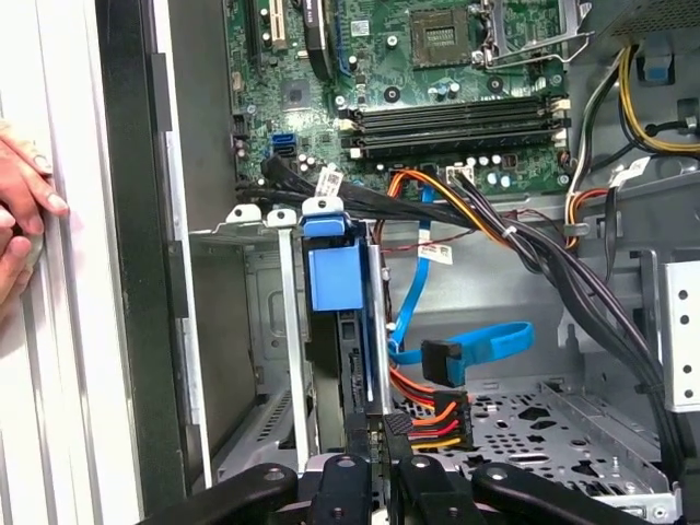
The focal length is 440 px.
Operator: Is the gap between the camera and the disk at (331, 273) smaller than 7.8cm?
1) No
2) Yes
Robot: 1)
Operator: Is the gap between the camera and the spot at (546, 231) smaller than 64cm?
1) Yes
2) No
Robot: 1)
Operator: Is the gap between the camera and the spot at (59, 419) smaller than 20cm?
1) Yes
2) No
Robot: 2)
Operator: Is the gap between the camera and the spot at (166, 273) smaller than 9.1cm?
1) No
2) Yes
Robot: 1)
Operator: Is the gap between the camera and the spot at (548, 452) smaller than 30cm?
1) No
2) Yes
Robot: 2)
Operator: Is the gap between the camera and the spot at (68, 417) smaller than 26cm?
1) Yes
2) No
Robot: 2)
